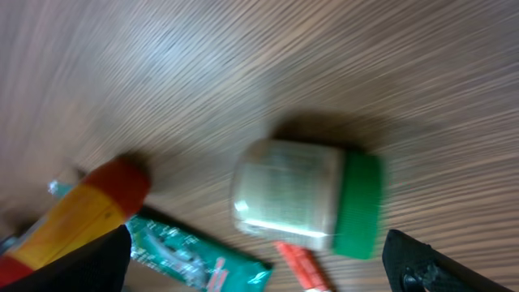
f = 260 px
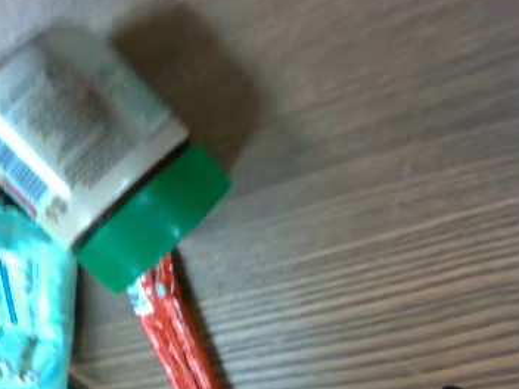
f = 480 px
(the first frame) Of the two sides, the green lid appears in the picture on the right.
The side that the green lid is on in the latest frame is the left.
